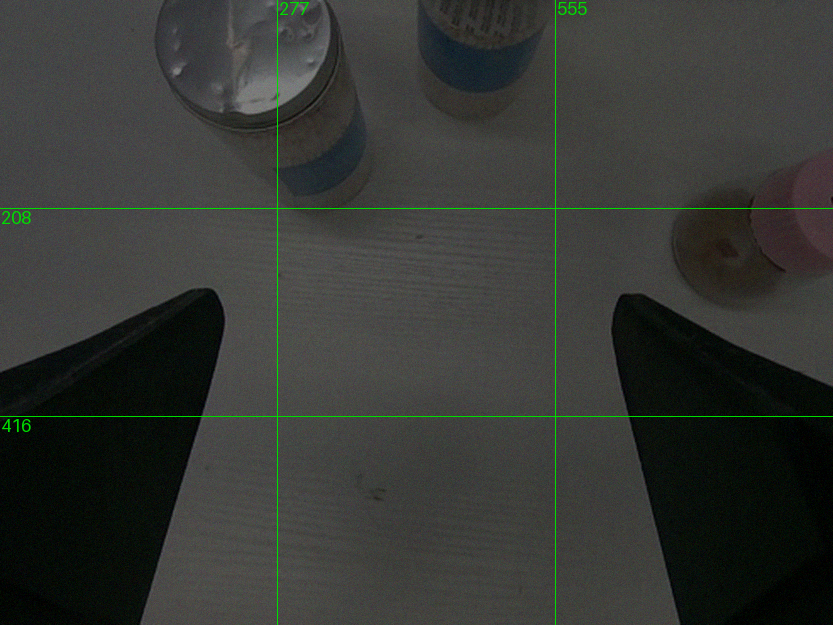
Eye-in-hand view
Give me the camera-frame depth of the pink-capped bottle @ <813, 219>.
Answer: The pink-capped bottle @ <813, 219> sits about 0.247 metres away.
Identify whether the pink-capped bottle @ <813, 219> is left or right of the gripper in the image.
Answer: right
